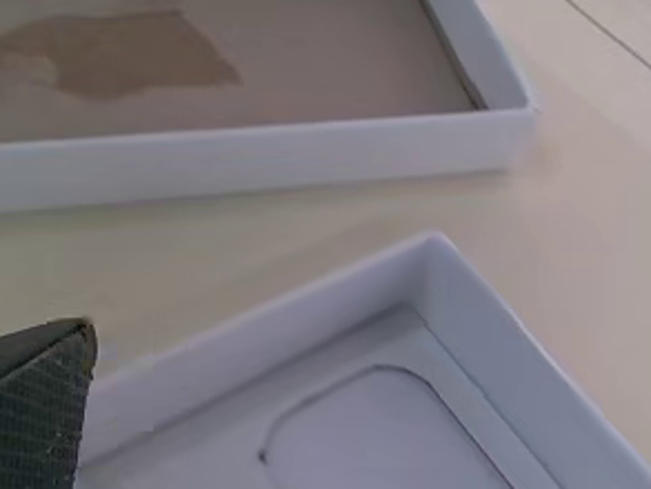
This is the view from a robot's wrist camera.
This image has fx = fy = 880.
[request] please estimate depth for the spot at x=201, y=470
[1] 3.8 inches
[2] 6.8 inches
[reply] 2
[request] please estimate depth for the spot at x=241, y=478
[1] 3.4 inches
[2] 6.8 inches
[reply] 2
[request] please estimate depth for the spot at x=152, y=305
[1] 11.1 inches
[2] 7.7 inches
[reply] 2
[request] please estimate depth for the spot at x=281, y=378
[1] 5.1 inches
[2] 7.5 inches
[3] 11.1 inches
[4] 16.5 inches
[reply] 2
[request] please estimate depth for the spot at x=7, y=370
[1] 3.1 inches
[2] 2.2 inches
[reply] 1
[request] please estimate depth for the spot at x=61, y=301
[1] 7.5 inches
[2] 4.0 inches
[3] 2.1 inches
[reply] 1
